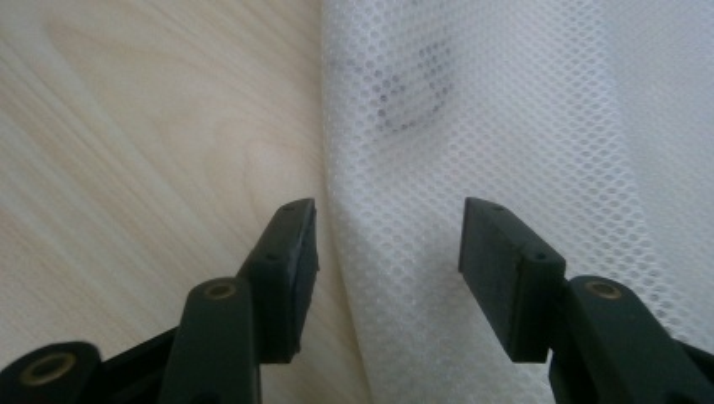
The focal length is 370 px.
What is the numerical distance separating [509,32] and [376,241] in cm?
11.3

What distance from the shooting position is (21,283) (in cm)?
11.8

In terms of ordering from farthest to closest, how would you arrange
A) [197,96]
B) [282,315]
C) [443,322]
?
1. [197,96]
2. [443,322]
3. [282,315]

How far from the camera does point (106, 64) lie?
13.8 cm

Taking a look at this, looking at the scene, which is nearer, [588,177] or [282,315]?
[282,315]

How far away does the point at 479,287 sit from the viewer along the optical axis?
90 mm

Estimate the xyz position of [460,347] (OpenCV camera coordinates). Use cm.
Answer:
(3.0, 4.2, 10.5)

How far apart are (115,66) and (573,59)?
7.44 inches

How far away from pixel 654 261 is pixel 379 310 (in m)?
0.099

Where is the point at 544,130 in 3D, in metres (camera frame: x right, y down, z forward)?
(0.073, -0.028, 0.141)

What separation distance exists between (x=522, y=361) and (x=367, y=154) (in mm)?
75

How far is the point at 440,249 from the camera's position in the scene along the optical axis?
0.117 meters

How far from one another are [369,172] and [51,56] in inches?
5.04

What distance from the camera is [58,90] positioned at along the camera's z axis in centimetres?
13.4

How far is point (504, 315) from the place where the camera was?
0.076 meters

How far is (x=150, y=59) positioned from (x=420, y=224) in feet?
0.395

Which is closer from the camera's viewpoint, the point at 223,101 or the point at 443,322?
the point at 443,322

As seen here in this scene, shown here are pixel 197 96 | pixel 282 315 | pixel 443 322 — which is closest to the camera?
pixel 282 315

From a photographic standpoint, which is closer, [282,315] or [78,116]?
[282,315]

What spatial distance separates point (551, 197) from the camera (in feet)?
0.435

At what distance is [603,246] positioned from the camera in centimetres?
12.7

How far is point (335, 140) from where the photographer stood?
12.2cm

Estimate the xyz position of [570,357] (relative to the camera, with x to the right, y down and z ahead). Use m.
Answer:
(0.038, 0.028, 0.065)
